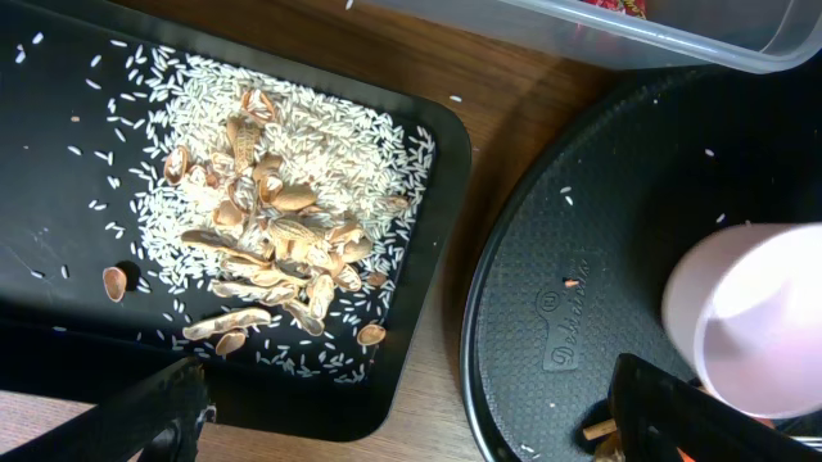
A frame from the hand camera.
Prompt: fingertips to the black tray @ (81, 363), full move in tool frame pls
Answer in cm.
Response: left by 17.9 cm; down by 9.1 cm; forward by 9.9 cm

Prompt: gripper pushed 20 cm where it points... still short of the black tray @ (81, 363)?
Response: no

